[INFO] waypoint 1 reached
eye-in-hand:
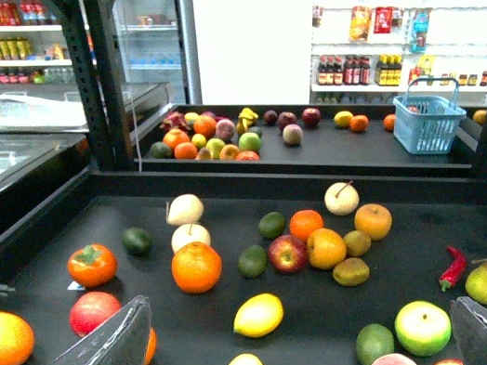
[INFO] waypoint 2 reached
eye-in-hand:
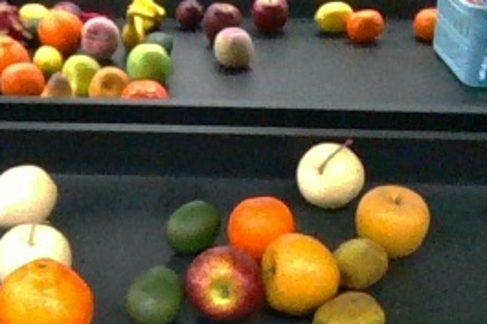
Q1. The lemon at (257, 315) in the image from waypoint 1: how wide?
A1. 64 millimetres.

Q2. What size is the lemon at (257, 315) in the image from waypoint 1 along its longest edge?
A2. 91 millimetres.

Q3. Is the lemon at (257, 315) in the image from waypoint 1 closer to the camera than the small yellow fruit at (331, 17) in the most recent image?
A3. Yes.

